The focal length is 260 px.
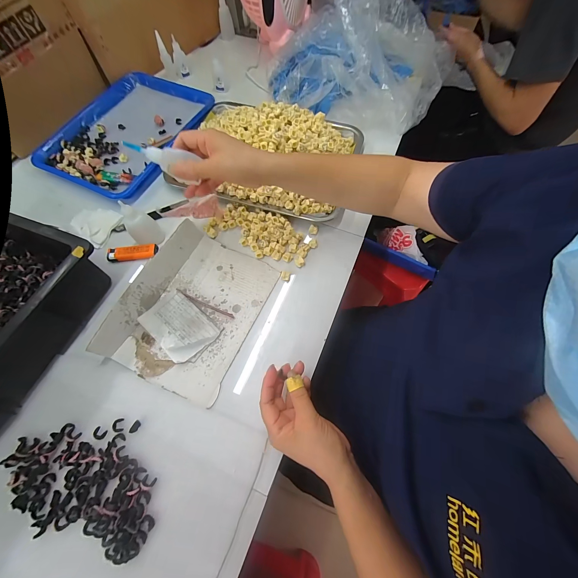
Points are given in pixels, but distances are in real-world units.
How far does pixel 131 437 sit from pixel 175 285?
215 millimetres

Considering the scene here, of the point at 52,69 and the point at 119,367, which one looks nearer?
the point at 119,367

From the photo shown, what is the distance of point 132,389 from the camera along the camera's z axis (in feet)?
1.158

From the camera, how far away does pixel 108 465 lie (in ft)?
1.026

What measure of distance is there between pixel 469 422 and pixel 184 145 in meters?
0.414

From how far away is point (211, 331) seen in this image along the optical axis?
37.3 centimetres

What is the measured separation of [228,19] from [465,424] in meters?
1.068

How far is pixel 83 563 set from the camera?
27.6 cm

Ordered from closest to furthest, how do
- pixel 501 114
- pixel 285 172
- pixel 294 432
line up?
pixel 294 432 → pixel 285 172 → pixel 501 114

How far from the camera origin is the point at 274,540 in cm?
88.8

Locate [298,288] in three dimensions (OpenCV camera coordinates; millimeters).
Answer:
(15, -1, 410)

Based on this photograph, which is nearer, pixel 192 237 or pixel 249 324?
pixel 249 324

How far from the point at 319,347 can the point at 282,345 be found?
0.053 metres

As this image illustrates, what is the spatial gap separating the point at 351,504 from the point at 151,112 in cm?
79.8

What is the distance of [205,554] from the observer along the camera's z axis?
0.279 metres

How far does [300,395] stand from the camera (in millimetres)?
292

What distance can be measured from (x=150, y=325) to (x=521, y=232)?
441 mm

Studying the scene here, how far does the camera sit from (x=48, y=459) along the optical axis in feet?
1.043

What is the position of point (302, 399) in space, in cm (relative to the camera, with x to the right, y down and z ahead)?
(1.5, 12.6, 28.9)

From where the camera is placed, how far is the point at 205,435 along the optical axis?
0.328m

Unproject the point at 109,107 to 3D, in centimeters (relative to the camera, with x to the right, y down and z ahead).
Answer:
(-42.5, -42.8, 60.2)

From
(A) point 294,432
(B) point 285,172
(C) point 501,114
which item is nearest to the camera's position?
(A) point 294,432
